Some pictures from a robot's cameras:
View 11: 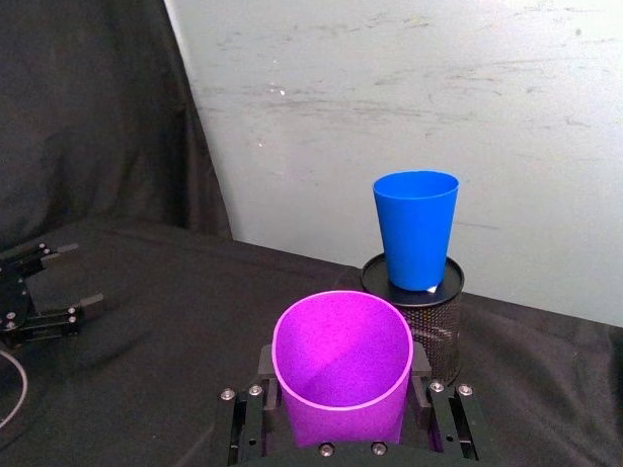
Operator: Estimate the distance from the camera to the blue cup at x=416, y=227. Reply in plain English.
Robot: 11.2 in or so.
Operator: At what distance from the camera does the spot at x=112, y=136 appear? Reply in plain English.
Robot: Close to 31.3 in.
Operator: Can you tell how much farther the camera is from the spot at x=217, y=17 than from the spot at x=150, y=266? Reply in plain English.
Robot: Roughly 8.5 in farther from the camera.
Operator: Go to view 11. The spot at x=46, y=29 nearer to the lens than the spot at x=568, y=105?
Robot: no
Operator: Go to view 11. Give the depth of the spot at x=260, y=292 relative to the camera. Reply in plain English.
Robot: Close to 20.0 in.
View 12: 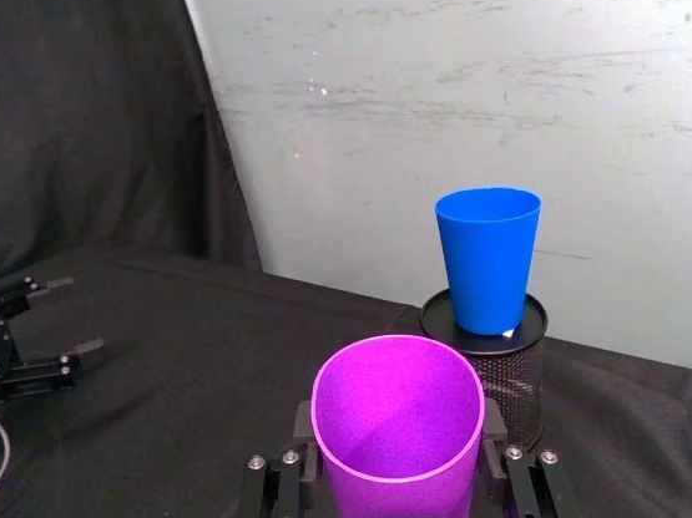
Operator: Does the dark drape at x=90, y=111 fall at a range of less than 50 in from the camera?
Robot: yes
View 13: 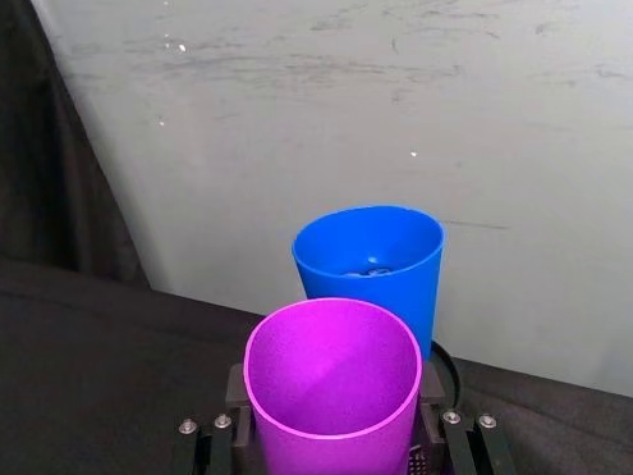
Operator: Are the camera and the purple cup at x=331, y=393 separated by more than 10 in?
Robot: no
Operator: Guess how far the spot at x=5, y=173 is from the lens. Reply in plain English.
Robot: Maybe 28.9 in.
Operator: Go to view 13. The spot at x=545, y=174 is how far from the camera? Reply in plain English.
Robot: Depth: 21.5 in.
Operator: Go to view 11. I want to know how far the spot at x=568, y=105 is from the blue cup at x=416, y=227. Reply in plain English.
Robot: About 16.4 in.
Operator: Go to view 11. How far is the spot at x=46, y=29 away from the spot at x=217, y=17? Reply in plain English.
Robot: About 12.2 in, straight-line.
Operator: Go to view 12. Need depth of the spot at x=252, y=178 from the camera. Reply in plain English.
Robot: It's 39.6 in away.
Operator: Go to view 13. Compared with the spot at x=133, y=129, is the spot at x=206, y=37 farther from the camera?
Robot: no
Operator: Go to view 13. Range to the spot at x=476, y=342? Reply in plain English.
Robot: I'd say 28.5 in.
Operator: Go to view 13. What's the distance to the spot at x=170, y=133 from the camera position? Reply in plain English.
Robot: Close to 30.8 in.
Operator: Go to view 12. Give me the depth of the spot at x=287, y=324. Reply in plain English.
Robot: It's roughly 21.0 in from the lens.
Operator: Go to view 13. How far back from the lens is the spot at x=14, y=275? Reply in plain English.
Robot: Looks like 22.8 in.
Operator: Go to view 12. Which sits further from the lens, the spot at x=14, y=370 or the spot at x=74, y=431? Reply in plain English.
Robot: Farther: the spot at x=74, y=431
